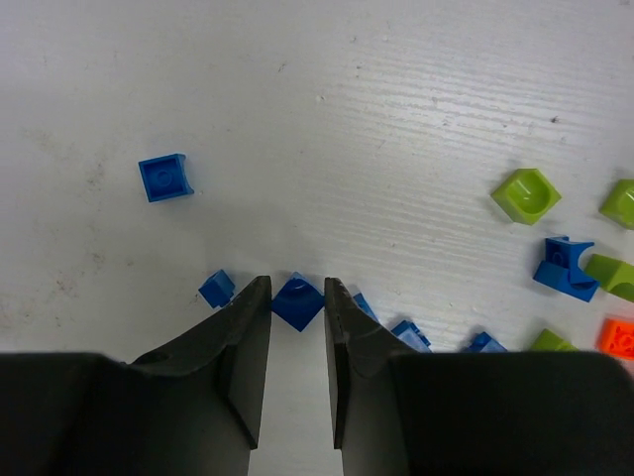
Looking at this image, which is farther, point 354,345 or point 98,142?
point 98,142

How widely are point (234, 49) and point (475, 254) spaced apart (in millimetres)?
127

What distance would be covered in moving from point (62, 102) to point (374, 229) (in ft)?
0.434

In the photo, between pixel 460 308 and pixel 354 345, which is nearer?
pixel 354 345

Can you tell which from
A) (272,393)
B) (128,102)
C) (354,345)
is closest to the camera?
(354,345)

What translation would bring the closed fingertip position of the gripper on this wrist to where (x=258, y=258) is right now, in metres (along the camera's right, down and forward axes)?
(-0.020, -0.010, 0.012)

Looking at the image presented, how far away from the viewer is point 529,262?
16.4 centimetres

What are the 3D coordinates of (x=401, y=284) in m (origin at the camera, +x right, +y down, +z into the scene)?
(0.035, 0.017, 0.165)

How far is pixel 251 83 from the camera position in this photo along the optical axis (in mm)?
149

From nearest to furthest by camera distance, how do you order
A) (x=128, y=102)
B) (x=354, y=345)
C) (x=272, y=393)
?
(x=354, y=345), (x=128, y=102), (x=272, y=393)

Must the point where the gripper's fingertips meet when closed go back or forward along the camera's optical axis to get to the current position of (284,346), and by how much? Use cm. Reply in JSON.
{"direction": "forward", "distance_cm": 1.9}

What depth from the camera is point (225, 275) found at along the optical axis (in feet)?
0.526

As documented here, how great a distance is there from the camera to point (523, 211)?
14.8 centimetres

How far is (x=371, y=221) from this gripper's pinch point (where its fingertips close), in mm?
39

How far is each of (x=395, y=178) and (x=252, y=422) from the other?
0.104m

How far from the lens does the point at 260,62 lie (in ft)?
0.485

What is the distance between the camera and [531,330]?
6.69 inches

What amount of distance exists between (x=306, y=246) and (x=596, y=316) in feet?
0.433

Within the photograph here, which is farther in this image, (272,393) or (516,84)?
(272,393)

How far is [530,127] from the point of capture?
155 millimetres

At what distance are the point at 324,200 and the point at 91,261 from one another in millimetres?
100

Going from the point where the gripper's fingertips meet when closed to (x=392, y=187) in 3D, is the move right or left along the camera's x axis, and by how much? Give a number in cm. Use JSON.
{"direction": "right", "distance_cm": 3.6}

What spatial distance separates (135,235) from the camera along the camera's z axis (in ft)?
0.519

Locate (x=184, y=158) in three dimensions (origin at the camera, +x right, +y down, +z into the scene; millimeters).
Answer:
(-53, -34, 152)

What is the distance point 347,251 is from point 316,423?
8.1 cm

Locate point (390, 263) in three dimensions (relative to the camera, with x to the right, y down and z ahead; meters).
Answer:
(0.030, 0.008, 0.163)

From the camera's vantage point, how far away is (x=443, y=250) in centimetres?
16.2
